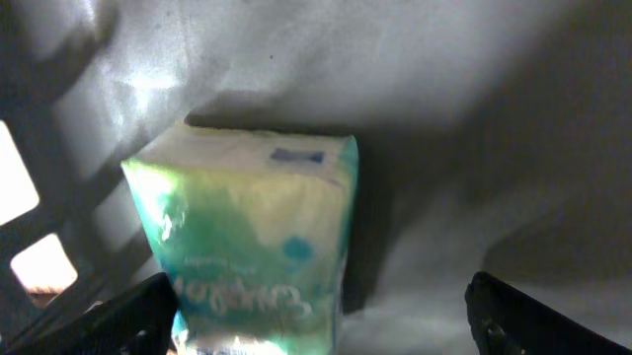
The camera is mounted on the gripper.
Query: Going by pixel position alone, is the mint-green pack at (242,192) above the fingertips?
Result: yes
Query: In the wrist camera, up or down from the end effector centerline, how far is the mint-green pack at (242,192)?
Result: up 40 mm
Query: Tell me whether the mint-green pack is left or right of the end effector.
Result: left
